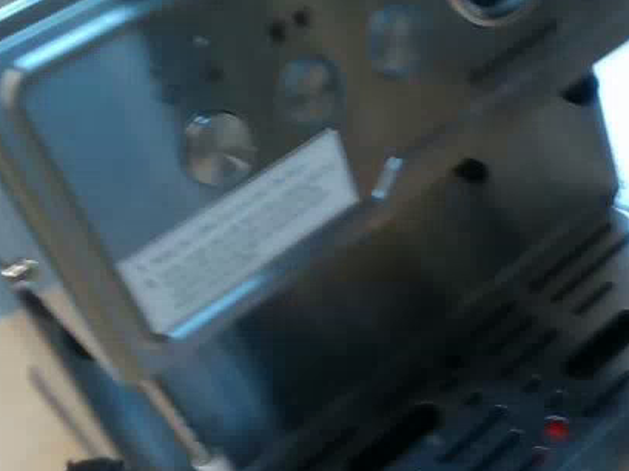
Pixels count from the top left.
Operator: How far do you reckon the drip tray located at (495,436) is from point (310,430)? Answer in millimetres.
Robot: ~91 mm
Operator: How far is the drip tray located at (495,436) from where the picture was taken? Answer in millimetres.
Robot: ~417 mm
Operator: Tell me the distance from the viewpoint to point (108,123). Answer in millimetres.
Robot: ~220 mm
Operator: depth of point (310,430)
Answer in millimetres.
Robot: ~451 mm
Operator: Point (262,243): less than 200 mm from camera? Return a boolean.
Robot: false
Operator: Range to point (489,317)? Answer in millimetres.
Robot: ~478 mm
